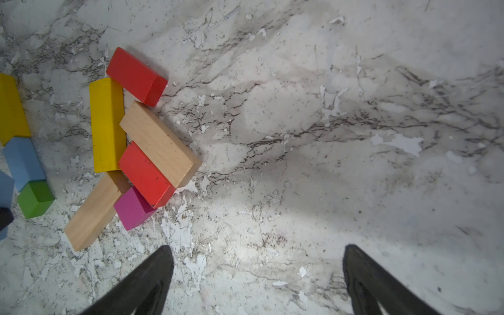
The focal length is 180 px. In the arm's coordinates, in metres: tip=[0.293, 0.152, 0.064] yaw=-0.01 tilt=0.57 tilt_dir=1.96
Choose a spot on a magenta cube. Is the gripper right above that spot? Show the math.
Magenta cube: at (134, 209)
Going straight down, the gripper lands at: (270, 223)
Offset right in the image ≈ -0.133 m
Offset up in the image ≈ 0.006 m
Image right, in the arm's axes = (cos(yaw), sin(yaw)) = (cos(-0.01), sin(-0.01)) = (1.000, -0.010)
Image up, in the arm's axes = (-sin(yaw), cos(yaw)) = (0.010, 1.000)
Move = offset right × image right + offset up × image up = -0.133 × (1.000, -0.010) + 0.006 × (0.010, 1.000) = (-0.133, 0.007) m
Target = tip + move = (0.293, 0.152) + (-0.133, 0.007) = (0.160, 0.159) m
Length of the move = √((-0.133)² + 0.007²) = 0.133 m
Lined up (within 0.02 m)? 0.133 ≥ 0.02, so no
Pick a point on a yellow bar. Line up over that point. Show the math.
Yellow bar: at (105, 90)
Going straight down, the gripper lands at: (270, 223)
Offset right in the image ≈ -0.172 m
Offset up in the image ≈ 0.119 m
Image right, in the arm's axes = (cos(yaw), sin(yaw)) = (cos(-0.01), sin(-0.01)) = (1.000, -0.010)
Image up, in the arm's axes = (-sin(yaw), cos(yaw)) = (0.010, 1.000)
Move = offset right × image right + offset up × image up = -0.172 × (1.000, -0.010) + 0.119 × (0.010, 1.000) = (-0.171, 0.121) m
Target = tip + move = (0.293, 0.152) + (-0.171, 0.121) = (0.122, 0.273) m
Length of the move = √((-0.171)² + 0.121²) = 0.209 m
Lined up already (within 0.02 m)? 0.209 ≥ 0.02, so no
